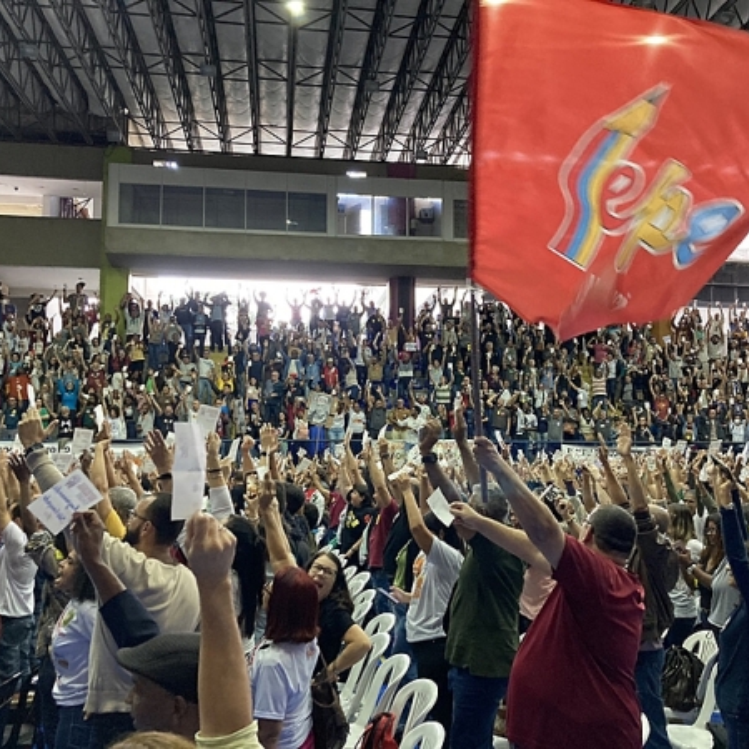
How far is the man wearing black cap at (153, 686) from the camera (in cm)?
206.4
